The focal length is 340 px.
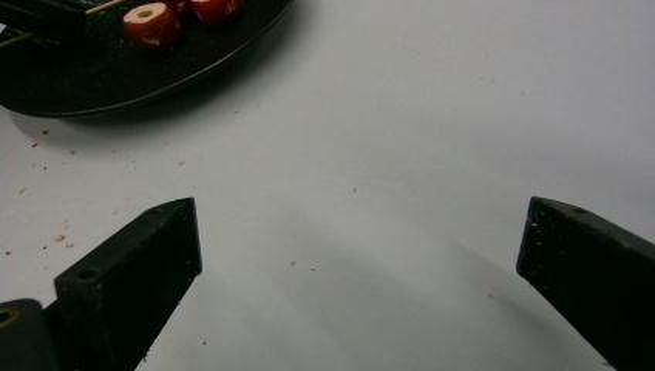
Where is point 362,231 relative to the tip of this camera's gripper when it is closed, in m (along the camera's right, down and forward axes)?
(0.005, 0.009, 0.014)

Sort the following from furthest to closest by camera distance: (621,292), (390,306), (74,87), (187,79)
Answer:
(74,87)
(187,79)
(390,306)
(621,292)

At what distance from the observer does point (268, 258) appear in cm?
12.6

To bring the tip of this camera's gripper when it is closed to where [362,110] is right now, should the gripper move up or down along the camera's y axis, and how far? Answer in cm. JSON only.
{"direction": "up", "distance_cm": 4.5}

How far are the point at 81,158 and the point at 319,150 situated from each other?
0.13 m

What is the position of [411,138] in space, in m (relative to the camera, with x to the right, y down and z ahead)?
(0.037, -0.021, 0.147)

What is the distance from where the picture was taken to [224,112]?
177 mm

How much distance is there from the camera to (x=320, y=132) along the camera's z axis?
158mm

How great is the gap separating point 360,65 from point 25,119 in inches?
8.04

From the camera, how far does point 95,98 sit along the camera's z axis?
0.17m

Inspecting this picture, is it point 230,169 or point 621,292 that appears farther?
point 230,169

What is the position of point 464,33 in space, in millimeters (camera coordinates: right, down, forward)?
(76, -84, 182)

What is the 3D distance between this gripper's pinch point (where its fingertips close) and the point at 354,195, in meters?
0.02

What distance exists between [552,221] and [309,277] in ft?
0.25

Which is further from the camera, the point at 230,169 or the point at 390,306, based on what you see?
the point at 230,169

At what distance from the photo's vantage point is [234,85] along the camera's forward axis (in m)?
0.19

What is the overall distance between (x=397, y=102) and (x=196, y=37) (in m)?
0.13

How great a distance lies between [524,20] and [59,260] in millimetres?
254

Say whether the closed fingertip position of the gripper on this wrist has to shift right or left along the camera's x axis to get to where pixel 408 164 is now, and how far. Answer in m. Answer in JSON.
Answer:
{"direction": "right", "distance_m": 0.025}

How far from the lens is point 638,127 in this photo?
0.13m

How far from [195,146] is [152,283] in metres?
0.11

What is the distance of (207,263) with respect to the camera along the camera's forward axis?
0.13 m

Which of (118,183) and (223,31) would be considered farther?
(223,31)

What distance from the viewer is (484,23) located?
0.604 ft

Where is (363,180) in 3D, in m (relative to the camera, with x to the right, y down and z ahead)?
(0.016, -0.003, 0.139)

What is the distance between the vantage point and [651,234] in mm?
109

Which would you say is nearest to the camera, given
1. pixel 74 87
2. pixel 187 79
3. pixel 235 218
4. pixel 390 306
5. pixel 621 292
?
pixel 621 292
